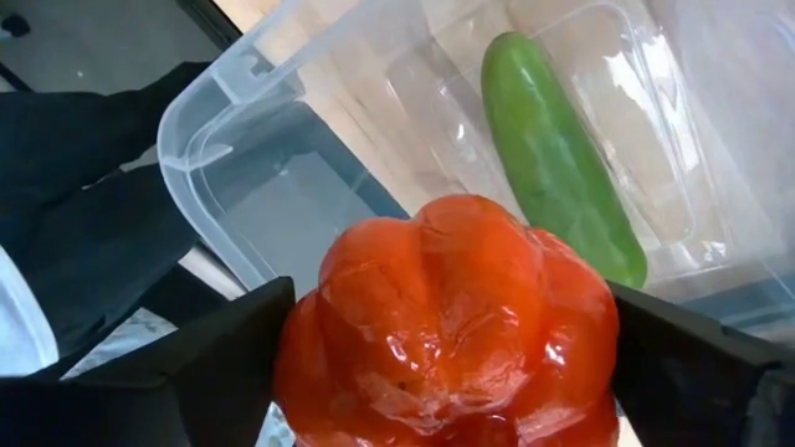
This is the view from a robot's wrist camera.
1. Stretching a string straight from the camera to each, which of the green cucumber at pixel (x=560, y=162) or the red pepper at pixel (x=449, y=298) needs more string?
the green cucumber
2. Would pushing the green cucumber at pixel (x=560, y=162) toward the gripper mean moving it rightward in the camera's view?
no
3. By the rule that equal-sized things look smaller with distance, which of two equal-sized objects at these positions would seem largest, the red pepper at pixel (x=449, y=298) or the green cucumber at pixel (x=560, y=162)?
the red pepper
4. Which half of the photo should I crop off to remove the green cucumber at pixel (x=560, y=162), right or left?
right
